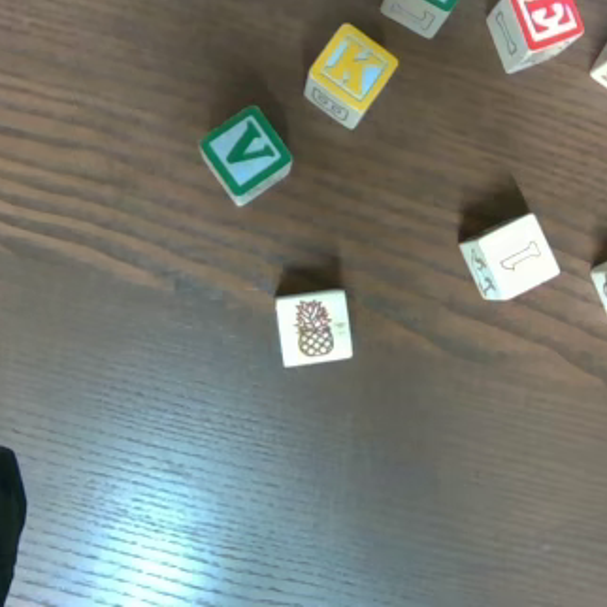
To narrow the gap between the red-faced cube at pixel <536, 25> and the yellow-faced cube at pixel <353, 70> by nudging only the yellow-faced cube at pixel <353, 70>, which side of the yellow-faced cube at pixel <353, 70> do you touch, left or right, in the camera's view?
Left.

Asked to hand over the right-hand one of the two as seen in the picture, which would you give, the yellow-faced cube at pixel <353, 70> or the white picture cube at pixel <508, 255>?
The white picture cube.

If you spun the picture half a turn, which of the red-faced cube at pixel <536, 25> or the white picture cube at pixel <508, 255> would sit higher in the frame?
The white picture cube.

A scan reads the image's pixels row by row starting from the top. Which does it reach first, the yellow-faced cube at pixel <353, 70> or the white picture cube at pixel <508, 255>?
The yellow-faced cube.

